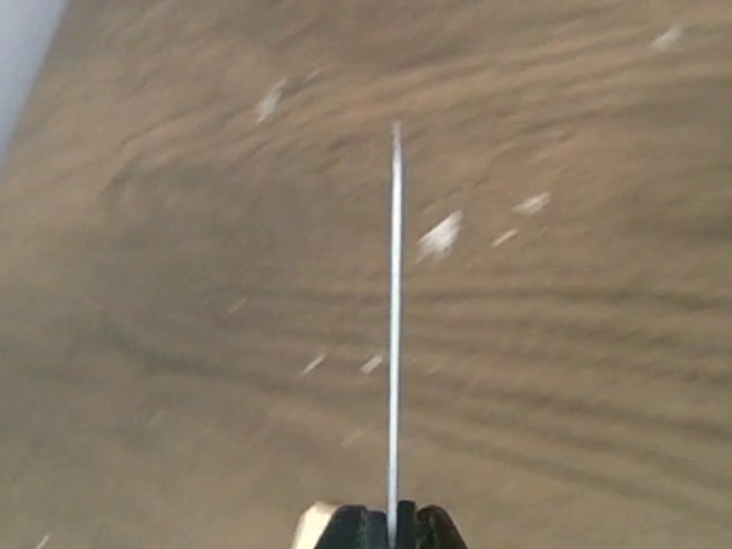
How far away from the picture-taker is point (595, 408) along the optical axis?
262 millimetres

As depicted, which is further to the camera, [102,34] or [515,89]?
[102,34]

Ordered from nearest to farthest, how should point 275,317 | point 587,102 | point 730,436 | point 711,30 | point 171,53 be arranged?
point 730,436, point 711,30, point 587,102, point 275,317, point 171,53

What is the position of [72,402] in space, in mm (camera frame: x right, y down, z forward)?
(-169, 74, 478)

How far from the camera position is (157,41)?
1.872ft

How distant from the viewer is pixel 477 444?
287 mm

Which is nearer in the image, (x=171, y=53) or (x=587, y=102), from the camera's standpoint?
(x=587, y=102)

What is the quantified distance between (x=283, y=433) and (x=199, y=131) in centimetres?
21.3

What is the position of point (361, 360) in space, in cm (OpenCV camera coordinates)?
(-0.2, 3.5, 33.8)

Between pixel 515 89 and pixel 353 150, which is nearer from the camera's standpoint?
pixel 515 89

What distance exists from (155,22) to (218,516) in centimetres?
37.1

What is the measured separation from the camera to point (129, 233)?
50.2cm

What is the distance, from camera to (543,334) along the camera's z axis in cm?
28.4

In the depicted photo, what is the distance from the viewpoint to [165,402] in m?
0.42

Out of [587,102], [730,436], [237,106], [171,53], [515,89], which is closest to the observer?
[730,436]

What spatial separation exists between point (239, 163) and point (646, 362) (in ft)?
0.86

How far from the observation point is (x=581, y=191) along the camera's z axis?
0.29 metres

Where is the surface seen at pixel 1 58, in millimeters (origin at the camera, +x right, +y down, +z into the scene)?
(-331, -197, 745)

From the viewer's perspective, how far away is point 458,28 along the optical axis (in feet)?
1.20

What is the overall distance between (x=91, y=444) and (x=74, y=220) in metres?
0.17

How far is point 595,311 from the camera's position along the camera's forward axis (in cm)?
27.3

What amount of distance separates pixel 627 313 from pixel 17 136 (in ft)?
1.90

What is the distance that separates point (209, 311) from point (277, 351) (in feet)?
0.20
